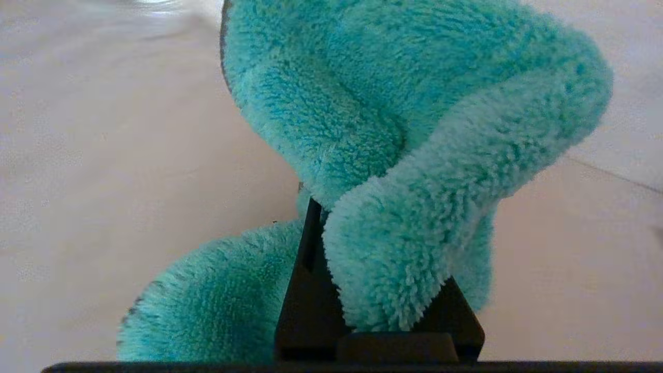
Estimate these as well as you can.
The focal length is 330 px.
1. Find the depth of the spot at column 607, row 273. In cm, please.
19.7 centimetres
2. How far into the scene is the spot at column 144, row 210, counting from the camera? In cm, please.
13.6 centimetres
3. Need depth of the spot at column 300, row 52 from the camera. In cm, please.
9.0 centimetres
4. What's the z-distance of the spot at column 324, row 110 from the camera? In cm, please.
9.0 centimetres
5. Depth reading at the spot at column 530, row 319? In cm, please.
17.0 centimetres
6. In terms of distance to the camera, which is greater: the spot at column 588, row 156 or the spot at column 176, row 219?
the spot at column 588, row 156
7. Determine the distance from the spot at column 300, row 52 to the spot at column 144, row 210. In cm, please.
9.4 centimetres
